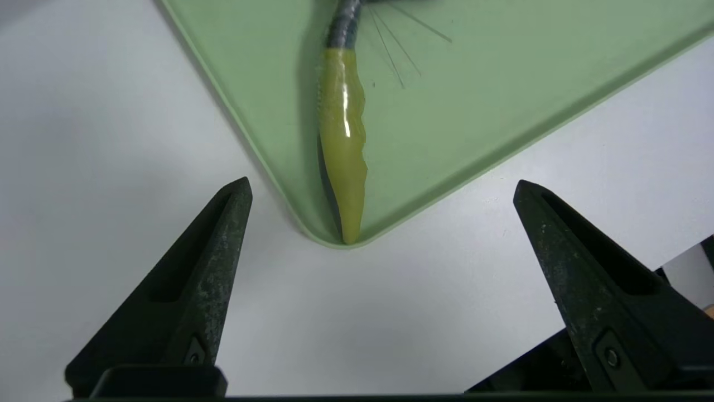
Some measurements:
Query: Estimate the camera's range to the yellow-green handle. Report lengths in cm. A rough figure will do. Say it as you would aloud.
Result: Twenty-one centimetres
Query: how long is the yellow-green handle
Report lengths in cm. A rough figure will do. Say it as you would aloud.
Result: Eleven centimetres
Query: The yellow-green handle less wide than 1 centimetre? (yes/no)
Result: No
